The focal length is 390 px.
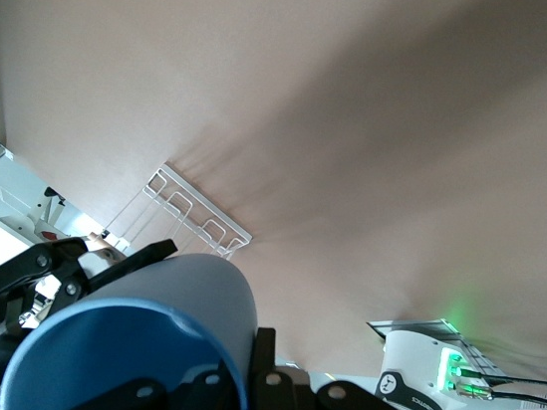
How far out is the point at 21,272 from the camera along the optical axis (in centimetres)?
20.2

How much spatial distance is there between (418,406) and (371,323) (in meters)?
0.21

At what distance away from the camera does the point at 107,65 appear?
59.1cm

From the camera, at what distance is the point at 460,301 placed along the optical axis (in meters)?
0.62

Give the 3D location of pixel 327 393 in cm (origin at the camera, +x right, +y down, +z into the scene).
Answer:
(1.5, 5.4, 10.8)

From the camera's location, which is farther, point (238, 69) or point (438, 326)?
point (438, 326)

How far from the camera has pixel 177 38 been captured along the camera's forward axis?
1.600 feet

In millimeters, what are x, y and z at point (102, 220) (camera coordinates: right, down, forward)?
(-498, 45, 1126)

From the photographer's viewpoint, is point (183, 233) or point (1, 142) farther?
point (1, 142)

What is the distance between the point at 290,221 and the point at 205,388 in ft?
1.86

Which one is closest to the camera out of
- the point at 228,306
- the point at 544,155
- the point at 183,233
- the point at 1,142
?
the point at 228,306

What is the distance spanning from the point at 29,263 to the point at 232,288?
120 mm

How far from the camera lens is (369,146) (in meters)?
0.47

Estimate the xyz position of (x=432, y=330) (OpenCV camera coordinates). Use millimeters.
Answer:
(304, 241, 723)

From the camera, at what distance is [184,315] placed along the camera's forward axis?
11.3cm

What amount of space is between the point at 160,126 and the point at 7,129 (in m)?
0.56

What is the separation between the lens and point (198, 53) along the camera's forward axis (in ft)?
1.60

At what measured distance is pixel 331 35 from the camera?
0.39 metres

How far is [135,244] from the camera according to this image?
113.0 centimetres

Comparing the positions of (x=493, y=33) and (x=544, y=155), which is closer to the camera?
(x=493, y=33)

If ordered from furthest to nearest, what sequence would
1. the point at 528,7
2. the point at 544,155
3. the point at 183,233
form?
the point at 183,233 → the point at 544,155 → the point at 528,7

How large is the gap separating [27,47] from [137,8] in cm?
30.1

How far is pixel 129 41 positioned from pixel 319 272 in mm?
515
